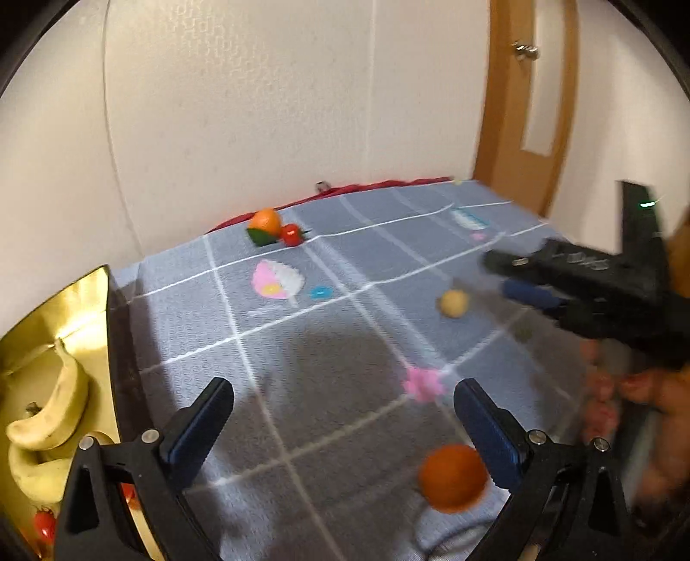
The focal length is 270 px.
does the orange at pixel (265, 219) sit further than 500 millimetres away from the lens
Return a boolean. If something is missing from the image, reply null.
False
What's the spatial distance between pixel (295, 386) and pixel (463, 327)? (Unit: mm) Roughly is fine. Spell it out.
One hundred forty-nine millimetres
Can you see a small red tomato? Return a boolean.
True
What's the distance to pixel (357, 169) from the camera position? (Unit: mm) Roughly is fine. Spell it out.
Four hundred thirty millimetres
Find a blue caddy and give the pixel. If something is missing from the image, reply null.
null
